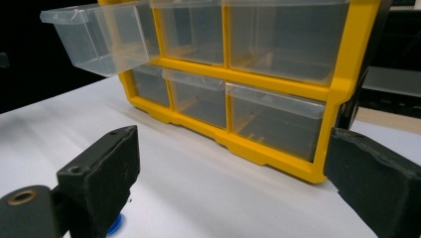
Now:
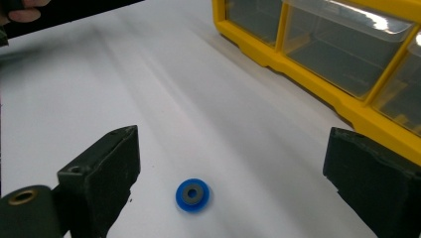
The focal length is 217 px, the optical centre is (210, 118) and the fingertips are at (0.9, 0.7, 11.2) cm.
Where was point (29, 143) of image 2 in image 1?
out of view
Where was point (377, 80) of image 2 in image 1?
[226, 114]
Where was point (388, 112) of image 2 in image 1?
[244, 133]
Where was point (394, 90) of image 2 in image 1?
[246, 120]
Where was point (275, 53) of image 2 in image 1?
[172, 111]
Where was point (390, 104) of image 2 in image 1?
[245, 128]
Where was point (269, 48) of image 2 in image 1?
[167, 109]
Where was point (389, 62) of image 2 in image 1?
[227, 102]
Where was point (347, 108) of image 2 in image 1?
[219, 137]
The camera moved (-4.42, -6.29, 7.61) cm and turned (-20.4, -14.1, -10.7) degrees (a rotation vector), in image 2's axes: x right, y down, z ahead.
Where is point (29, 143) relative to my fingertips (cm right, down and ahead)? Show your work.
In image 1: out of view, so can't triangulate
Depth: about 24.5 cm
Right of the camera: about -20.7 cm
Down from the camera: about 2.8 cm
Offset = (right, down, depth) - fingertips = (-20.7, 2.8, 24.5) - (0.9, 0.7, 11.2) = (-21.6, 2.1, 13.3) cm
Is that point where the fingertips would close? no
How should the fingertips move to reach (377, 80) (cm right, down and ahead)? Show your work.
In image 1: (226, 114)
Lens distortion: small
With the camera's turn undone = (226, 114) rotated by (20.4, 14.1, 10.7) degrees = (294, 39)
Disparity in x = 294 - 377 = -83 px
Pixels from centre = 294 - 210 = 84 px
Depth = (focal length * move right - pixels from centre * move ahead) / disparity = (217 * (-4.42) - 84 * 7.61) / (-83) = (-959.14 - 639.24) / (-83) = -1598.38 / (-83) = 19.3 cm
Right of the camera: about 15.1 cm
Down from the camera: about -3.4 cm
Offset = (right, down, depth) - fingertips = (15.1, -3.4, 19.3) - (0.9, 0.7, 11.2) = (14.2, -4.1, 8.1) cm
Is that point where the fingertips would close? no
